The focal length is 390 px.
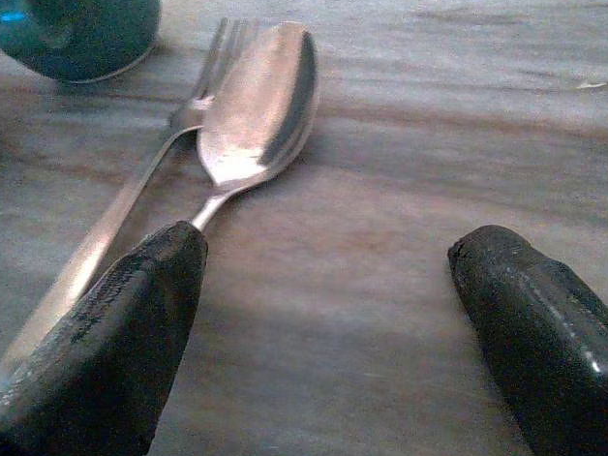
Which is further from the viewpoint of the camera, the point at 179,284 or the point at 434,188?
the point at 434,188

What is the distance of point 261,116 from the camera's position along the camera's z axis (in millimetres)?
129

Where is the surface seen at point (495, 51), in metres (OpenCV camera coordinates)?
(0.078, -0.072, 0.157)

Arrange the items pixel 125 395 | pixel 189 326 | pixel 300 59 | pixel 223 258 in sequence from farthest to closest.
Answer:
pixel 300 59 > pixel 223 258 > pixel 189 326 > pixel 125 395

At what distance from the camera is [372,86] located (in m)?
0.15

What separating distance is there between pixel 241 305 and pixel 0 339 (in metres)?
0.07

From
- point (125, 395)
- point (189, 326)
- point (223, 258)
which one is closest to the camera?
point (125, 395)

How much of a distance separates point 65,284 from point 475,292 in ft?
0.36

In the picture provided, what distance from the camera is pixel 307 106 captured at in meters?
0.13

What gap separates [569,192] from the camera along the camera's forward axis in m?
0.11

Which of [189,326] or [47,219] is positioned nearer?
[189,326]

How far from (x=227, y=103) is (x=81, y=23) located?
0.07 metres

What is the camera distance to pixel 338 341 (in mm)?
98

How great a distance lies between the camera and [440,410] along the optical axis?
3.37 inches

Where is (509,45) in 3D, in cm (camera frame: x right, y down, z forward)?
(8.5, -7.5, 15.8)

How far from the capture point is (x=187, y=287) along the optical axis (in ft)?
0.28

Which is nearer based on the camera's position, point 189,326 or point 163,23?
point 189,326

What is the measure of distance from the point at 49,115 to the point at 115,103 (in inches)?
1.20

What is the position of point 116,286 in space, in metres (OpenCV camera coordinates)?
(-0.032, 0.010, 0.065)

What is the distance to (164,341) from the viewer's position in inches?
2.85

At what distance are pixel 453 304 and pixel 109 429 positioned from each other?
3.12 inches

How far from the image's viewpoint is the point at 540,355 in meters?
0.07

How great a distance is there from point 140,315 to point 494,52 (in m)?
0.16
